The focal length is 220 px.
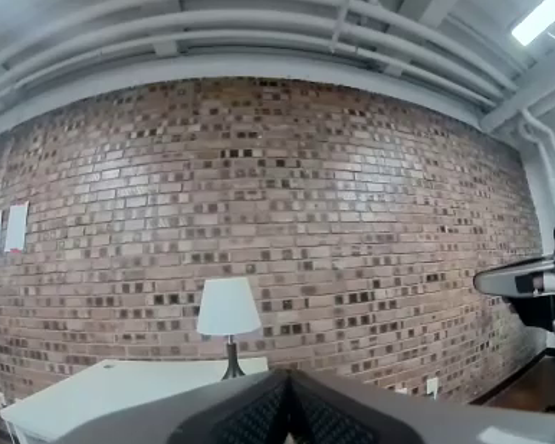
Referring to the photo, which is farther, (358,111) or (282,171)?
(358,111)

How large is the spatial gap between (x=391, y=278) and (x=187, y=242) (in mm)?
1069

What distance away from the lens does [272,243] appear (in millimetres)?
1027

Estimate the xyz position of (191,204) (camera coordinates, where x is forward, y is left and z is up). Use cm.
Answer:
(103.2, 41.5, 9.2)

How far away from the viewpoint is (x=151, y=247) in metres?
0.949

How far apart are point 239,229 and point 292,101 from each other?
88.0 centimetres

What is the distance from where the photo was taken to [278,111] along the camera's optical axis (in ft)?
4.145

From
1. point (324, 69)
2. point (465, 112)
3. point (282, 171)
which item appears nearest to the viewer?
point (282, 171)

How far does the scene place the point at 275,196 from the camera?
1.098 metres

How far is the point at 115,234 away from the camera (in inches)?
37.14

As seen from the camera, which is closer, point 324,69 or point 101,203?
point 101,203

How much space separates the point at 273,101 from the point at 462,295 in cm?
172.2

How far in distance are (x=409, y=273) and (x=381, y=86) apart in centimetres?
140.0

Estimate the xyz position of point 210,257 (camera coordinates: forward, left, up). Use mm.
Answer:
(971, 311, -161)

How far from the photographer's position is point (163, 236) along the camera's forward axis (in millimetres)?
971

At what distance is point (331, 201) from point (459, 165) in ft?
3.971

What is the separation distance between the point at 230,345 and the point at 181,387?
226mm

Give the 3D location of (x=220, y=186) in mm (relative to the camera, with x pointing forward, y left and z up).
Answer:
(1077, 282, 183)

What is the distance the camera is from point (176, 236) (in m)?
0.980

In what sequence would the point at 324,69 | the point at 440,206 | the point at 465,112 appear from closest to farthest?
1. the point at 440,206
2. the point at 324,69
3. the point at 465,112

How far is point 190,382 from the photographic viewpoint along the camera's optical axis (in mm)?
593

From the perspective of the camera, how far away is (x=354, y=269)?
3.424ft
